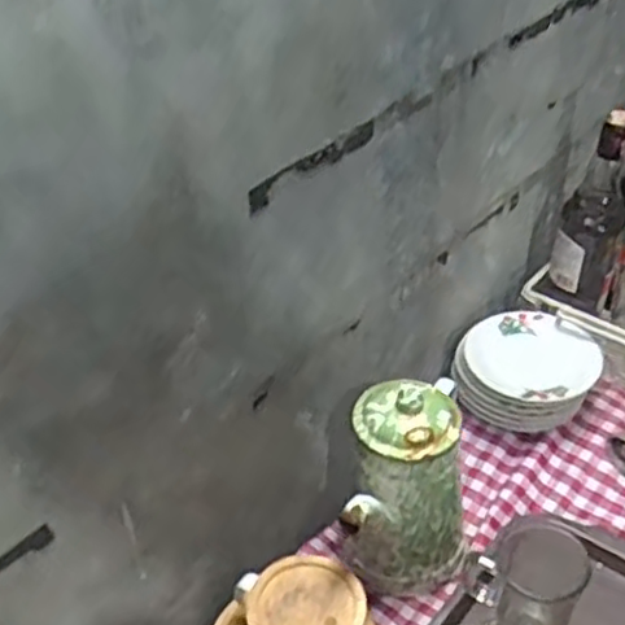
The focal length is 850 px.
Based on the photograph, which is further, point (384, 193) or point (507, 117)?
point (507, 117)

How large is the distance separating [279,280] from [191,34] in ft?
0.757

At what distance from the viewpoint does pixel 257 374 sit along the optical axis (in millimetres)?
730

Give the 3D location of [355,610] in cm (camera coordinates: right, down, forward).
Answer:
(3.7, 25.3, 72.0)

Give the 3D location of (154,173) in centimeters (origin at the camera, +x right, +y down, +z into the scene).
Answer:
(-10.1, -8.9, 54.7)

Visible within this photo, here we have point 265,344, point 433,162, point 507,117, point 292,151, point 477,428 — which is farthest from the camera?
point 477,428

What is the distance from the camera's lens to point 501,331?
1.021 m

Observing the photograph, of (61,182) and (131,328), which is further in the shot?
(131,328)

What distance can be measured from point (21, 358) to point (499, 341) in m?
0.644

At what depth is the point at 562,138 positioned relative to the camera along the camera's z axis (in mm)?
1040

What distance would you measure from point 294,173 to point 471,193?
30.6cm

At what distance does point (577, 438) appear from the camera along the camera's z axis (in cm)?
95.6

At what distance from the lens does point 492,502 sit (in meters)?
0.911

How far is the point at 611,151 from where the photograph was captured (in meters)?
0.933

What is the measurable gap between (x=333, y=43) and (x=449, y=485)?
0.403 meters

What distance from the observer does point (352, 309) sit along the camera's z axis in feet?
2.640

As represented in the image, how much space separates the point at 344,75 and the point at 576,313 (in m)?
0.477

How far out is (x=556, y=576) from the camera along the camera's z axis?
0.789m

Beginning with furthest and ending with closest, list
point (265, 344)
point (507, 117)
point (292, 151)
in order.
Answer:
point (507, 117) → point (265, 344) → point (292, 151)

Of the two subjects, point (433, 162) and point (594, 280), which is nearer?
point (433, 162)

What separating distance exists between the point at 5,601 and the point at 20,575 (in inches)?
0.87

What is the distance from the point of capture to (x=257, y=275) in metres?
0.675

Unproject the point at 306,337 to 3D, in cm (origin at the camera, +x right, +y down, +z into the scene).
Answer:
(-0.5, 2.3, 77.0)
